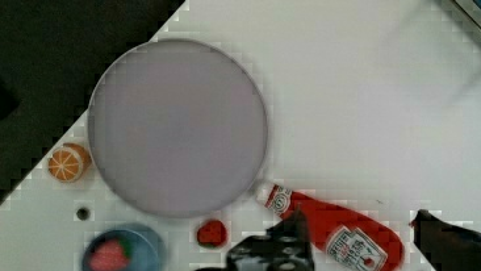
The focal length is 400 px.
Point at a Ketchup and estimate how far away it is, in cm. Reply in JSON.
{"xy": [348, 236], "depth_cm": 53.9}
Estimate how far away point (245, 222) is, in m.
0.58
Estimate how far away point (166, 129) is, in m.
0.57
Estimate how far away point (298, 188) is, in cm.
57.8
